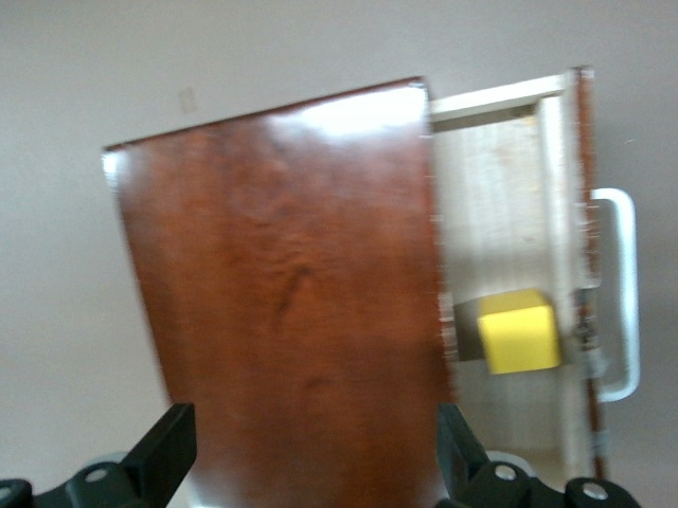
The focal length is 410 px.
Kindly provide the distance between the white handle seen at (618, 391) and the small bright yellow cube seen at (516, 320). Reply in plain English.
=> 10.4 cm or so.
From this vantage point, how far off is the small bright yellow cube seen at (516, 320)? Reply in plain English.
=> It's about 32.0 cm away.
What would you say the width of the small bright yellow cube seen at (516, 320) is? Reply in plain English.
=> Maybe 5.6 cm.
